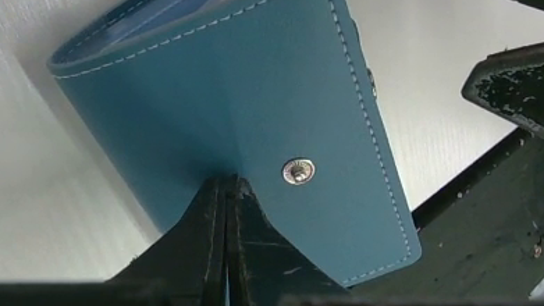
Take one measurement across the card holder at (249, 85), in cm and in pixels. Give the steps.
True span ≈ 7.0 cm
Edges: (149, 212), (365, 67)
Apparent span = sqrt((365 - 149)^2 + (212 - 67)^2) = 260 px
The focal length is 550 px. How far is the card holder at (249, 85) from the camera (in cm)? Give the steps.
Depth = focal length * true span / apparent span = 550 * 7.0 / 260 = 14.8 cm
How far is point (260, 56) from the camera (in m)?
0.133
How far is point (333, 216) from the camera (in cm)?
15.7
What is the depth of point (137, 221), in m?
0.176
